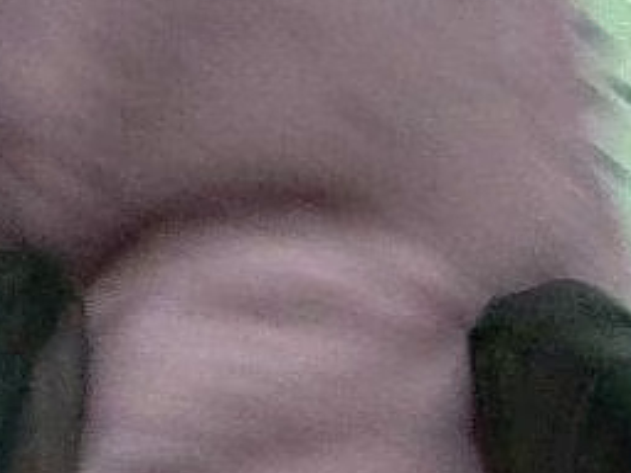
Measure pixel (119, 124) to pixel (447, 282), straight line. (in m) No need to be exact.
0.04
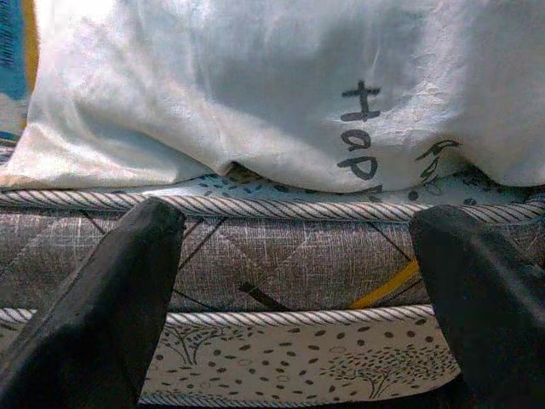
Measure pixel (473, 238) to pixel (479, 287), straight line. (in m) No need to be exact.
0.01
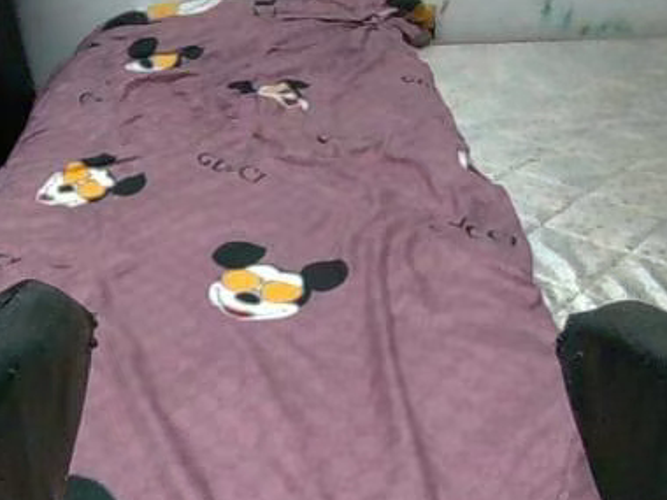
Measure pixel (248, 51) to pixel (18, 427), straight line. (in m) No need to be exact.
1.20
